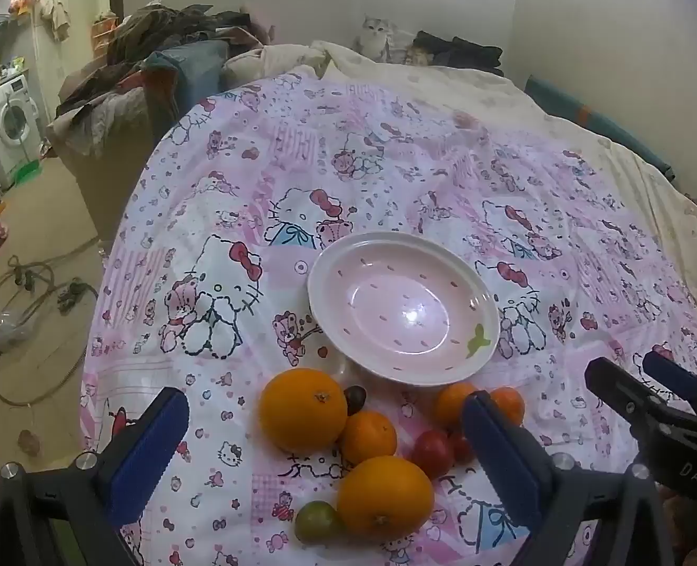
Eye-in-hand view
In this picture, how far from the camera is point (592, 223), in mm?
That's 529 mm.
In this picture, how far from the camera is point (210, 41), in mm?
That's 572 mm.
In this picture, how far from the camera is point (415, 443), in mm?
That's 227 mm.
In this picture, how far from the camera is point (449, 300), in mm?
That's 352 mm.
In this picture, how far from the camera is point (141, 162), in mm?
That's 624 mm.
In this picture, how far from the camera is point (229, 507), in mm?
That's 164 mm.
